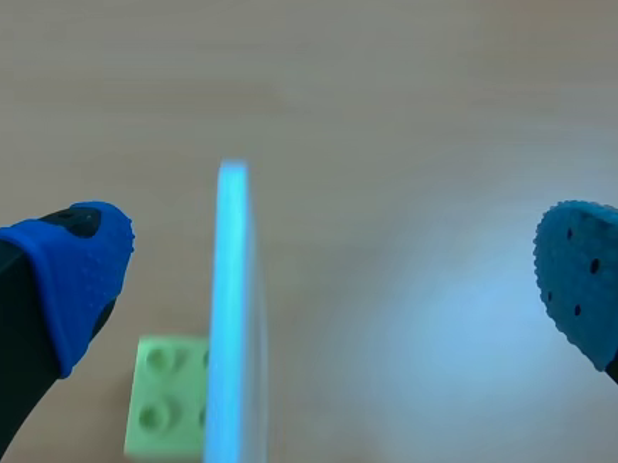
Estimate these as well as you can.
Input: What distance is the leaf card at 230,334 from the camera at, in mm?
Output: 97 millimeters.
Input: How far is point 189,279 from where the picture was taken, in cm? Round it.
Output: 21 centimeters.
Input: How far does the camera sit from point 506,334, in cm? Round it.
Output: 21 centimeters.
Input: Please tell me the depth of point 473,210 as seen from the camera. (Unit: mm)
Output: 236 millimeters.
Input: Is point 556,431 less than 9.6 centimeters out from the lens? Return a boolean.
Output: False
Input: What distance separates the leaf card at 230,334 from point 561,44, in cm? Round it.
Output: 27 centimeters.
